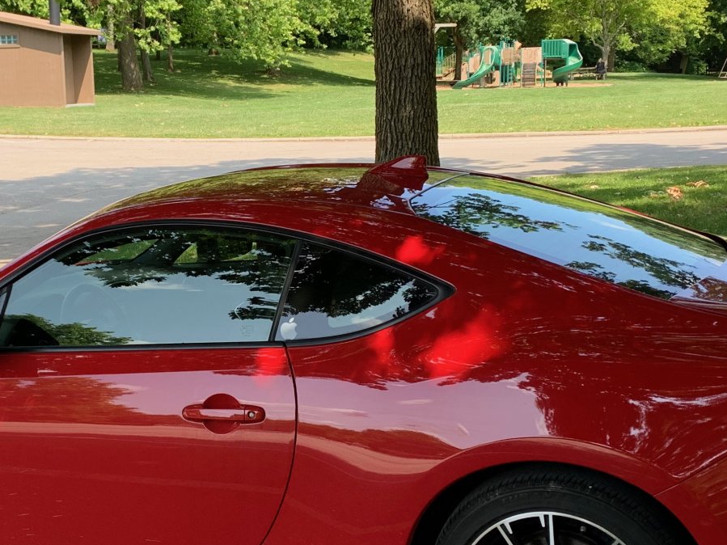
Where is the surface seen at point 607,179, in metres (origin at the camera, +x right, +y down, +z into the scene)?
(2.82, -1.08, 13.81)

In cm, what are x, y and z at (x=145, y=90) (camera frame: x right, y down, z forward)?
(-1026, -856, 5341)

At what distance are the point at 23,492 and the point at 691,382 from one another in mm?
2025

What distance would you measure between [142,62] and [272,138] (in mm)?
36976

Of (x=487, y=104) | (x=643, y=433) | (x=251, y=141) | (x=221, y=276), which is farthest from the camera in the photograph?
(x=487, y=104)

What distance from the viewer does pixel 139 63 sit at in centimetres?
5873

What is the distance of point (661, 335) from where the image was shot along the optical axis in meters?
3.14

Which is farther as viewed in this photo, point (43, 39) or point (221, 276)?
point (43, 39)

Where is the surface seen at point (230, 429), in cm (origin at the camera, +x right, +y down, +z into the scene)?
(-39, 46, 330)

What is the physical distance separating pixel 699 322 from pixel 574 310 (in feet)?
1.05

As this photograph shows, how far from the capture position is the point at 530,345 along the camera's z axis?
3171 mm

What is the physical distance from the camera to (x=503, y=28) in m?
64.7

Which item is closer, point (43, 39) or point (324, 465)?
point (324, 465)

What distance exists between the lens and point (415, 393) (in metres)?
3.18

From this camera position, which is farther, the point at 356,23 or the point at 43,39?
the point at 356,23

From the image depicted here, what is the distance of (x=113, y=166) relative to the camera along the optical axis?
19.6 metres

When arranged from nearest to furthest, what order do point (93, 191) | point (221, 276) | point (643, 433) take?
point (643, 433) → point (221, 276) → point (93, 191)

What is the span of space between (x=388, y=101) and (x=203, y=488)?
4.25 metres

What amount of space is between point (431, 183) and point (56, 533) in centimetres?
174

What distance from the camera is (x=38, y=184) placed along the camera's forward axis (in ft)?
56.0

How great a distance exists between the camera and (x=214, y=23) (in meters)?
51.8

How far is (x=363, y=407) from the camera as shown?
3.21 m

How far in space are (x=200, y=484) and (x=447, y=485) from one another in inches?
28.9
